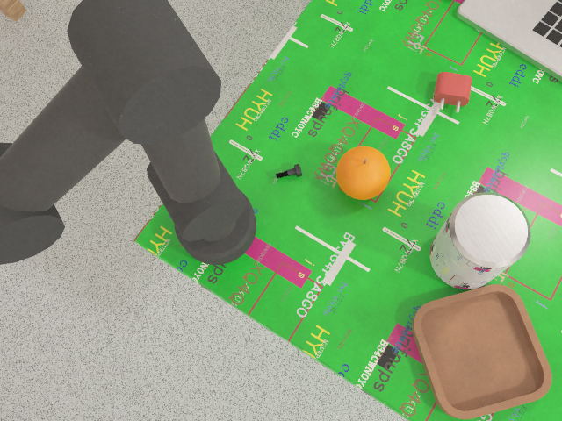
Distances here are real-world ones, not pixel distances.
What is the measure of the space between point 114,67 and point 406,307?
0.42 metres

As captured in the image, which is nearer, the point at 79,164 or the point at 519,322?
the point at 79,164

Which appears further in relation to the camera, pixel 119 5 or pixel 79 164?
pixel 79 164

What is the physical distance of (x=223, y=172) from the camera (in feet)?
1.73

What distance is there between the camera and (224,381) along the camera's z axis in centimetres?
131.3

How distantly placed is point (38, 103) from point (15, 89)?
0.09m

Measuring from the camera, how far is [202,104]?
35.7 cm

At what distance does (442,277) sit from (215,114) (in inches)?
41.38

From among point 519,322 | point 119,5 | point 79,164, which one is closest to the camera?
point 119,5

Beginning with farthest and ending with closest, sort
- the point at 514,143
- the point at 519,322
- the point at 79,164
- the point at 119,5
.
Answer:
1. the point at 514,143
2. the point at 519,322
3. the point at 79,164
4. the point at 119,5

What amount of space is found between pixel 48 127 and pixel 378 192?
364 mm

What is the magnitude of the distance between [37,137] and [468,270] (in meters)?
0.40

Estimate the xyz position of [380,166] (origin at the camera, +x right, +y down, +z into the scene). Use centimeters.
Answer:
(10.8, -4.8, 61.6)

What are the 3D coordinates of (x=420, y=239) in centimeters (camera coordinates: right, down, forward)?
(15.7, 3.2, 64.0)

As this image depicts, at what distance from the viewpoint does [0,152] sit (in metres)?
0.45

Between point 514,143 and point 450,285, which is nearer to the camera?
point 450,285

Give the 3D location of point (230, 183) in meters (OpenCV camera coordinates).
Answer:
(-0.046, -0.025, 0.522)

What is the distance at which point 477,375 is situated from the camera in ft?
1.92

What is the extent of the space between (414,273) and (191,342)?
840 millimetres

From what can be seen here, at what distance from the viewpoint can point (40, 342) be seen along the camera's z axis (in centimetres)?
137.1

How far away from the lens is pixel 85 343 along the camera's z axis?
1.36 metres

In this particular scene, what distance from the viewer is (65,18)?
5.520ft

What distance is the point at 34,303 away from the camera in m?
1.40
